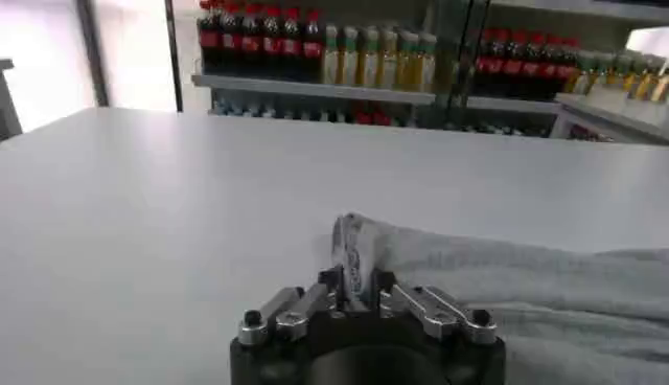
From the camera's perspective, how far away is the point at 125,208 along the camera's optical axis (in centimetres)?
28.0

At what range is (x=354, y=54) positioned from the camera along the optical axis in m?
1.142

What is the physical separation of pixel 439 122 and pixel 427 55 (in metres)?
0.241

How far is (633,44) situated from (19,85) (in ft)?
9.429

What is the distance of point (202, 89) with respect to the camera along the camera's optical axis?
4.201ft

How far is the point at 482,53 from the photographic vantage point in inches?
46.17

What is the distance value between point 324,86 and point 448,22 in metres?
0.481

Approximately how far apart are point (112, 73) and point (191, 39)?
3.041 feet

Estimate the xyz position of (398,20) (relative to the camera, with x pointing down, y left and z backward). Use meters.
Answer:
(-0.623, -0.223, -1.212)

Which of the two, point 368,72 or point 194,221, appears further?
point 368,72

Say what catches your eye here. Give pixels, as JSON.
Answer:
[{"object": "shirt", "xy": [522, 282]}]

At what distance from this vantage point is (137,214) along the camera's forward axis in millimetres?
273

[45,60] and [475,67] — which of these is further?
[45,60]

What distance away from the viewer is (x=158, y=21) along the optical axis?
1707 millimetres

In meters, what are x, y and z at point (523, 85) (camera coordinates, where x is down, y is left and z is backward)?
(-0.403, -0.677, -1.236)

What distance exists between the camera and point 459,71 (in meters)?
1.174

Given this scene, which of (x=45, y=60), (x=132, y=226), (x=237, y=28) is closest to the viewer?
(x=132, y=226)

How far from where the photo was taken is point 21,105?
1.896 meters
